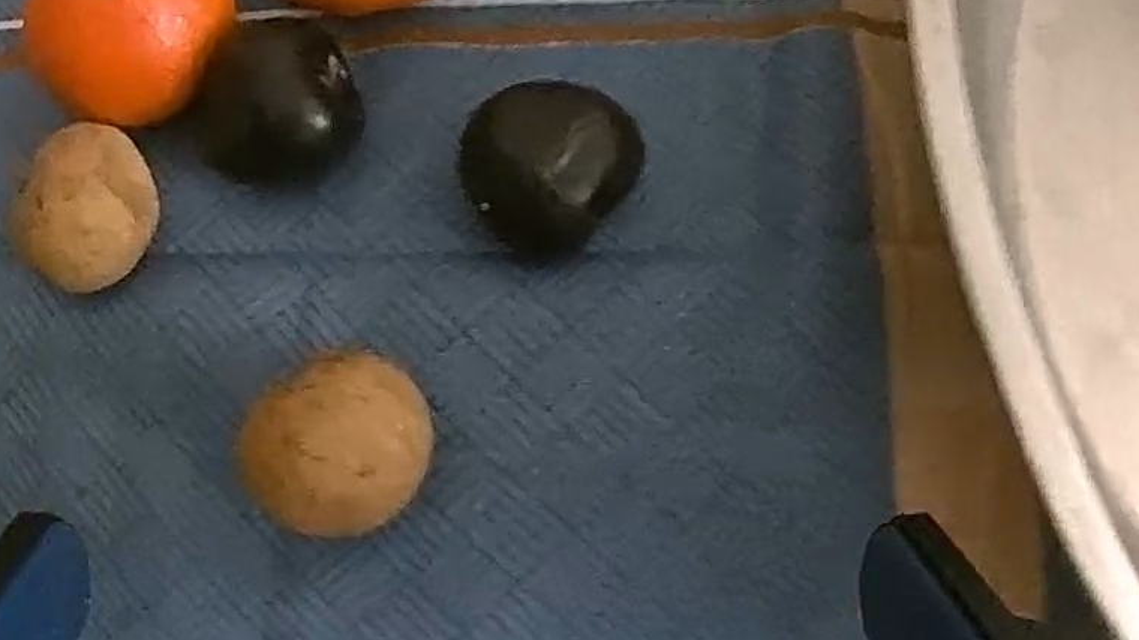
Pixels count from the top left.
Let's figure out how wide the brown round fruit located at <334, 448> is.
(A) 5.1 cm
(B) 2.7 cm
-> (B)
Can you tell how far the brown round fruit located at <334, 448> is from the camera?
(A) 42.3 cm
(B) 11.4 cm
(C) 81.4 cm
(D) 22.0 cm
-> (B)
